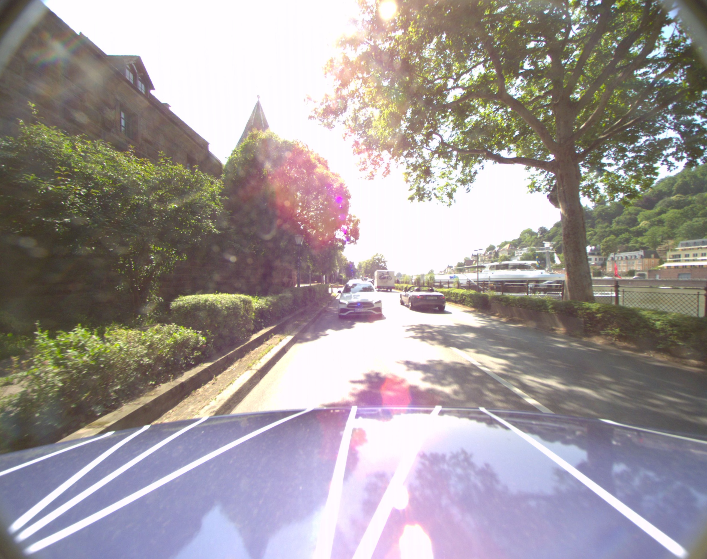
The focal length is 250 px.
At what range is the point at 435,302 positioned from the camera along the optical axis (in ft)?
35.4

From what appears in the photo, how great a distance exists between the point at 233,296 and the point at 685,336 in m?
18.5

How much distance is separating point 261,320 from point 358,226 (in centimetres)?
1220

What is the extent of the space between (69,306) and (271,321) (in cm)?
657

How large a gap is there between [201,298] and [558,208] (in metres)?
15.2

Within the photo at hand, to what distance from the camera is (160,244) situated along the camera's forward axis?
738 cm

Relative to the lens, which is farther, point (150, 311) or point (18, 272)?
point (150, 311)

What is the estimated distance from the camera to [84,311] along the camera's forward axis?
814 cm

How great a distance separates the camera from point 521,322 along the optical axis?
9208 millimetres

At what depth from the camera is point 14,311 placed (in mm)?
5674

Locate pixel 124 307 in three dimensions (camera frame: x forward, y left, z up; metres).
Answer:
(9.37, 8.69, -0.95)

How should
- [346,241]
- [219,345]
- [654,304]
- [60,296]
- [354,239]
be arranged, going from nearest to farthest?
[219,345] → [60,296] → [654,304] → [354,239] → [346,241]

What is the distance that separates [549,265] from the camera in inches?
1200

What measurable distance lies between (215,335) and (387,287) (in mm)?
26539

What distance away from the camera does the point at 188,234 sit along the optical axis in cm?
811

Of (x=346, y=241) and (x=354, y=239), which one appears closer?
(x=354, y=239)

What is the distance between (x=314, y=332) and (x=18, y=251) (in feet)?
24.2

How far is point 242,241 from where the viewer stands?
12.2 m

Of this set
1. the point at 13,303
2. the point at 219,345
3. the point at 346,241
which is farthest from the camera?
the point at 346,241

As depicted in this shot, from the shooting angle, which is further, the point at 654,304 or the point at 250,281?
the point at 250,281

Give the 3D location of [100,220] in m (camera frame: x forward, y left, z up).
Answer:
(5.86, 6.01, 1.45)

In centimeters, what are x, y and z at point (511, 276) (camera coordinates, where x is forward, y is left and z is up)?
(3170, -1996, 72)

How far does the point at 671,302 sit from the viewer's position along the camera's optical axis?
8.02 m
